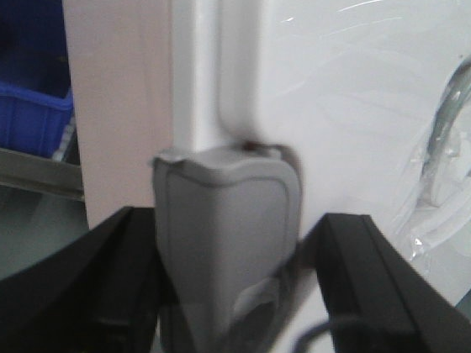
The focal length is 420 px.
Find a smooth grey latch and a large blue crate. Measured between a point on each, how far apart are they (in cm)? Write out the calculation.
Smooth grey latch: at (227, 201), depth ≈ 8.3 cm
Large blue crate: at (39, 113), depth ≈ 74.0 cm
Difference across the image ≈ 35.7 cm
Depth difference = 74.0 − 8.3 = 65.7 cm
Total distance = √(difference across the image² + depth difference²) = √(35.7² + 65.7²) = 74.8 cm
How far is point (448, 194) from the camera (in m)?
0.209
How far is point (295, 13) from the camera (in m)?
0.091
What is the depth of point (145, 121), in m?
0.105
